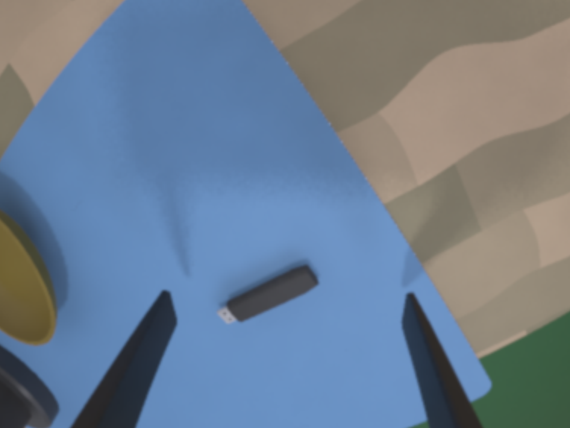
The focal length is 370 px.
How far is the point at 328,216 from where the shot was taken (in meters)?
0.133

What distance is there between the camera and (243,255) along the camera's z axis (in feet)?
0.474

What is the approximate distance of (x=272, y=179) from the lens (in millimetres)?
129

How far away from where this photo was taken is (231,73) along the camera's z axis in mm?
115

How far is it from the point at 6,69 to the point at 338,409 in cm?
23.9

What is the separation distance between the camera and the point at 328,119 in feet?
0.391

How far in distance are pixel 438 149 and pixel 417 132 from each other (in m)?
0.010

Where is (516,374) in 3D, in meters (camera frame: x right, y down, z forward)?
(0.859, 0.624, 1.100)

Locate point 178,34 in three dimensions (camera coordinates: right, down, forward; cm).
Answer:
(-3.8, -6.0, 11.1)

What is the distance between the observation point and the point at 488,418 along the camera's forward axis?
123.0cm

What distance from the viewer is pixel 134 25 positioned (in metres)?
0.111

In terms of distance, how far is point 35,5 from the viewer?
4.35 inches
